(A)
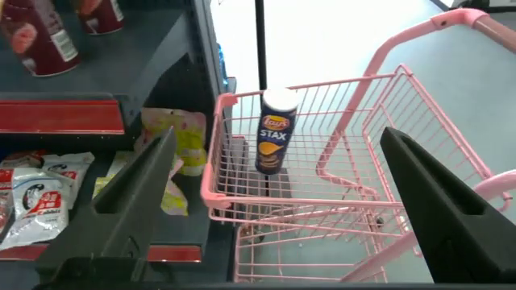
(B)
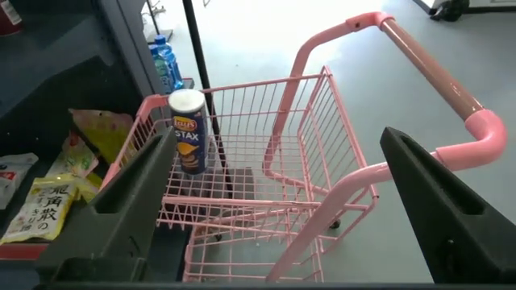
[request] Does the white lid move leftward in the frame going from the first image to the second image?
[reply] Yes
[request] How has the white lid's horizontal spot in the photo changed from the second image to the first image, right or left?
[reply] Right
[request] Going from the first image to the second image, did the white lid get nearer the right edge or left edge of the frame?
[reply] Left edge
